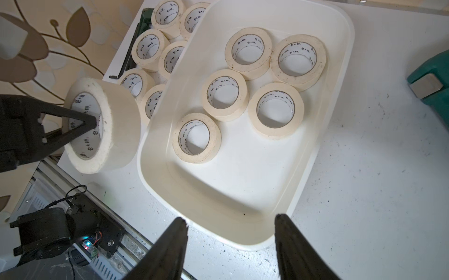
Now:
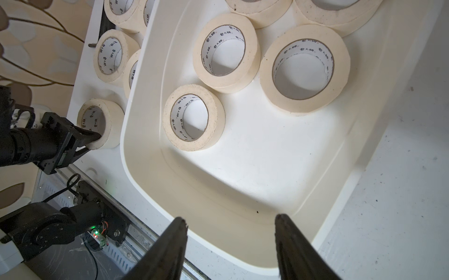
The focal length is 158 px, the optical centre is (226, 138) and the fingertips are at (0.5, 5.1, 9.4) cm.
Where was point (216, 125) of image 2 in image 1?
[215, 143]
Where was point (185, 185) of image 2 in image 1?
[185, 193]
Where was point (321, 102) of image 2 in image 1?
[288, 130]
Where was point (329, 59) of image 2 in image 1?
[292, 104]
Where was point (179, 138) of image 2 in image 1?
[185, 152]
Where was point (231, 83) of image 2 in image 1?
[228, 114]
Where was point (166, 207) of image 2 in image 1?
[172, 205]
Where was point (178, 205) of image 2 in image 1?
[181, 207]
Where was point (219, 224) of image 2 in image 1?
[214, 222]
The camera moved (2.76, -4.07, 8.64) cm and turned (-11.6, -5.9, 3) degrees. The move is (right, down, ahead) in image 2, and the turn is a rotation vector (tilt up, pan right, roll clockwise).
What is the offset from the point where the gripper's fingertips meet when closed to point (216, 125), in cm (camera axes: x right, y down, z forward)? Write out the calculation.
In image 1: (215, 143)
Lens distortion: small
Corrected for the turn = (215, 143) rotated by (11.6, 5.9, -3) degrees = (231, 111)
Parallax in x = 231 − 216 = 15 px
Pixels from centre = 231 − 226 = 5 px
Depth = (focal length × move right − pixels from centre × move ahead) / parallax = (158 × 2.76 − 5 × 8.64) / 15 = (436.08 − 43.2) / 15 = 392.88 / 15 = 26.2 cm
Right of the camera ≈ -1.7 cm
Down from the camera ≈ -1.9 cm
Offset = (right, down, depth) − fingertips = (-1.7, -1.9, 26.2) − (0.5, 5.1, 9.4) = (-2.2, -7.0, 16.8) cm
Between the fingers? no
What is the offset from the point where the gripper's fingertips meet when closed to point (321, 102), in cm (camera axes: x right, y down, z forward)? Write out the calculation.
In image 1: (288, 130)
Lens distortion: small, but non-square pixels can throw off triangulation
Depth ≈ 21.4 cm
Right of the camera ≈ 12.9 cm
Down from the camera ≈ -4.6 cm
Offset = (right, down, depth) − fingertips = (12.9, -4.6, 21.4) − (0.5, 5.1, 9.4) = (12.4, -9.7, 12.0) cm
Between the fingers? no
